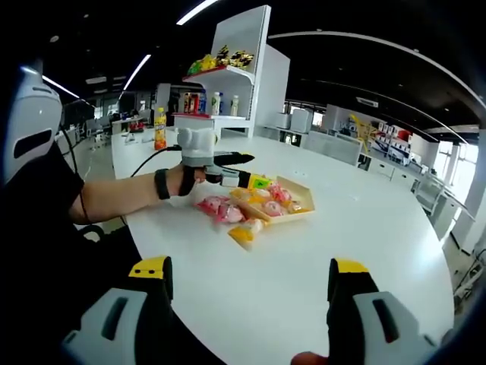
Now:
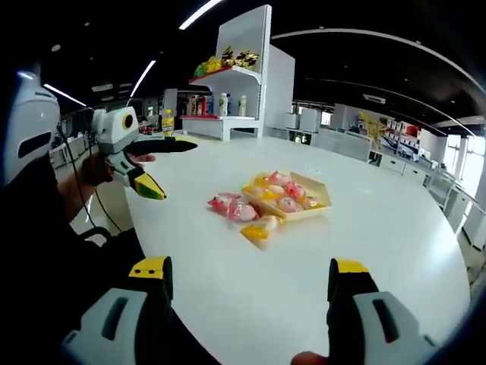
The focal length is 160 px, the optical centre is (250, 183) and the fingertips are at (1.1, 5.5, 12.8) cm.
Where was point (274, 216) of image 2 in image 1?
[259, 219]
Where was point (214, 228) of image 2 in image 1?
[204, 229]
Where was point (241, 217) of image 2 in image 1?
[228, 220]
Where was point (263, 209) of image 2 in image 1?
[249, 212]
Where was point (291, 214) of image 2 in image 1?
[275, 217]
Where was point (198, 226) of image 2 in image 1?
[189, 227]
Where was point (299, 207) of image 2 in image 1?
[284, 210]
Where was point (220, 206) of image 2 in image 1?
[209, 208]
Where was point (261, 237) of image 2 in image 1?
[247, 239]
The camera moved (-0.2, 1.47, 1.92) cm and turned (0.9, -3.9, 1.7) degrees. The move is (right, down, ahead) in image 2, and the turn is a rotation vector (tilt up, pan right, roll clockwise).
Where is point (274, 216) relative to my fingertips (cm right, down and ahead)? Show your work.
Match in image 1: (259, 219)
Lens distortion: small
Without the rotation = (259, 219) rotated by (-0.9, 3.9, -1.7) degrees = (271, 221)
Parallax in y = 221 - 216 = 5 px, too small to triangulate
Depth ≈ 28.1 cm
Right of the camera ≈ 4.4 cm
Down from the camera ≈ 5.9 cm
From the fingertips = (right, down, depth) - fingertips = (4.4, 5.9, 28.1) - (1.1, 5.5, 12.8) = (3.3, 0.4, 15.3) cm
Would the fingertips close on that exact spot? no
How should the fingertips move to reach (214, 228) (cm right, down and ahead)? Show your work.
Match in image 1: (204, 229)
Lens distortion: small
Without the rotation = (204, 229) rotated by (-0.9, 3.9, -1.7) degrees = (217, 232)
Parallax in y = 232 - 228 = 4 px, too small to triangulate
Depth ≈ 26.9 cm
Right of the camera ≈ -6.2 cm
Down from the camera ≈ 8.0 cm
From the fingertips = (right, down, depth) - fingertips = (-6.2, 8.0, 26.9) - (1.1, 5.5, 12.8) = (-7.3, 2.5, 14.1) cm
Would the fingertips close on that exact spot? no
